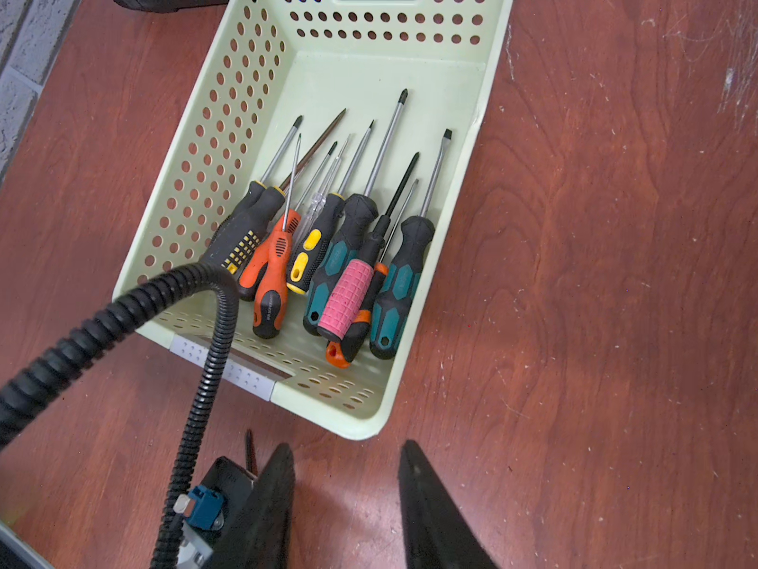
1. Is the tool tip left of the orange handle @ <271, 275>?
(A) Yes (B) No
(B)
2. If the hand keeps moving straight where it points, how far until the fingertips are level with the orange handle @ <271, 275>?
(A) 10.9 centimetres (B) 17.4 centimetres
(B)
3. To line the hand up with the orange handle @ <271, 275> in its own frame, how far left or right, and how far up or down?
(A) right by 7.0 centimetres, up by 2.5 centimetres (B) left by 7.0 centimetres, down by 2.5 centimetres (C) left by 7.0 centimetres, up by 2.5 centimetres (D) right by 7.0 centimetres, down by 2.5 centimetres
(B)
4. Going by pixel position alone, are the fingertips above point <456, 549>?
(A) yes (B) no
(A)
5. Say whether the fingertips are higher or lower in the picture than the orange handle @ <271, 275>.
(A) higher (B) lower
(B)
